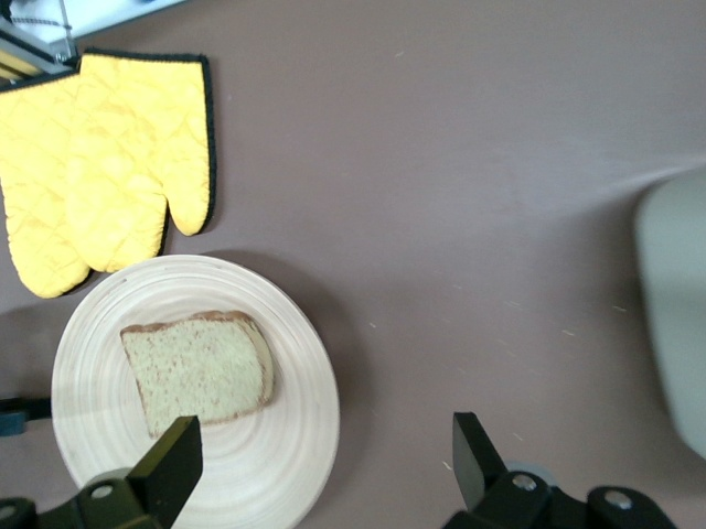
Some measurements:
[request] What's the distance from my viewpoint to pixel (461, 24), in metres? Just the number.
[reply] 0.39
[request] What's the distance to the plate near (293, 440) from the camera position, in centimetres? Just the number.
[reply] 42
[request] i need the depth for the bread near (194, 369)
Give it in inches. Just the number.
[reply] 16
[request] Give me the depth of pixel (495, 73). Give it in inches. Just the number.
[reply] 15
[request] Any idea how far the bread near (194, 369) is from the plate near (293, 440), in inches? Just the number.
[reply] 5
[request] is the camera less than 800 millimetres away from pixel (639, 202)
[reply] yes
